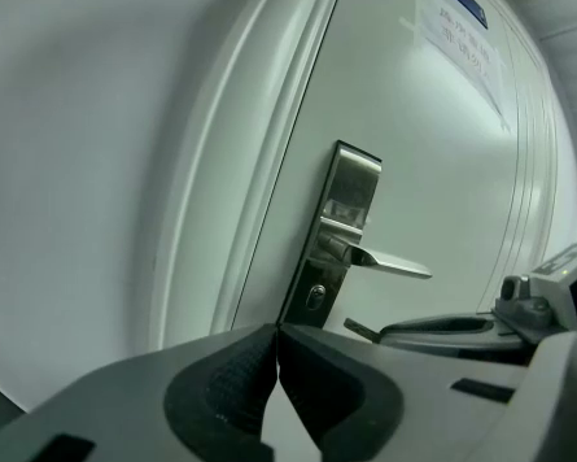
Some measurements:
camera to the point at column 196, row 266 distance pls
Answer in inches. 8.3in
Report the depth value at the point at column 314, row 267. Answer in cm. 24.5cm
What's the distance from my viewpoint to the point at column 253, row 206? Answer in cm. 22.4cm
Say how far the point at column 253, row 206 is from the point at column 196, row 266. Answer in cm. 9.7cm
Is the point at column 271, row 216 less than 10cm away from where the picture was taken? no
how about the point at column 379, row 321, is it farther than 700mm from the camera no
